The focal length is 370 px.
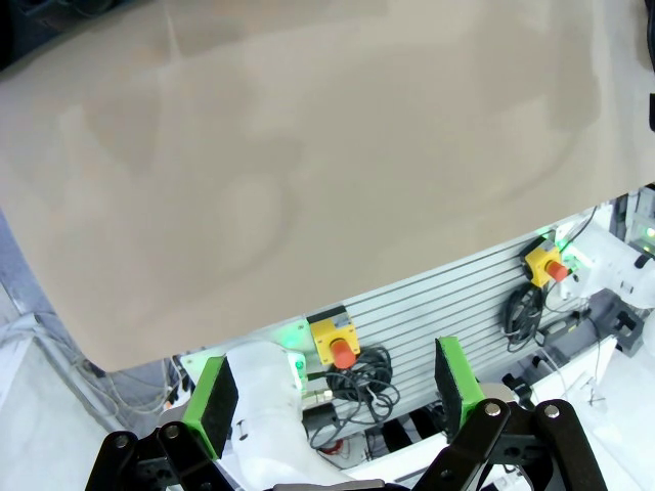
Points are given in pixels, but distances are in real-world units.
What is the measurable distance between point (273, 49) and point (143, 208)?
0.212 m

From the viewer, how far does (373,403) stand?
794mm

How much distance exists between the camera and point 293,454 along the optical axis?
1.494ft

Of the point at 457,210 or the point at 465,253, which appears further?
the point at 465,253

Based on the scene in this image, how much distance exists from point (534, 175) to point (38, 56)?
0.652 meters

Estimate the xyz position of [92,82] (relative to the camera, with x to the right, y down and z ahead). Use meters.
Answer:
(-0.233, -0.167, 0.287)

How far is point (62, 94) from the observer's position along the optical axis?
28.0 cm

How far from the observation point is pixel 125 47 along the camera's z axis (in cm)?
28.2

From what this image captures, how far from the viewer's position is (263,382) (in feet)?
1.881

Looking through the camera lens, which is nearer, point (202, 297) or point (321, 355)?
point (202, 297)

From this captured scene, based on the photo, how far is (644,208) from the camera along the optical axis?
6.623 ft

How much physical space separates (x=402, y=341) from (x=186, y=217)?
54.4 centimetres

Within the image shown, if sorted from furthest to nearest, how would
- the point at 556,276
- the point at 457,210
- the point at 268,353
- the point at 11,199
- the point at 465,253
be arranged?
the point at 556,276, the point at 268,353, the point at 465,253, the point at 457,210, the point at 11,199

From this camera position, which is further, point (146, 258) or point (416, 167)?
point (416, 167)

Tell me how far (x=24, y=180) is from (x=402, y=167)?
438 millimetres

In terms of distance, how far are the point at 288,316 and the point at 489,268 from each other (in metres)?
0.483

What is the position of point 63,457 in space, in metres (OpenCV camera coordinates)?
(-1.161, 0.903, 1.142)

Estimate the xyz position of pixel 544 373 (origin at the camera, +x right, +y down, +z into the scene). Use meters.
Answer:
(0.673, 0.381, 0.981)

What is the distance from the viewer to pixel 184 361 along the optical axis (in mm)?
625

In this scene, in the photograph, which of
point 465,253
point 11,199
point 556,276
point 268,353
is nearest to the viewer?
point 11,199

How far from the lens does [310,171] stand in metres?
0.398

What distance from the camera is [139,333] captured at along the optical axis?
427 millimetres

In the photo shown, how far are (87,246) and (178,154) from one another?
151mm
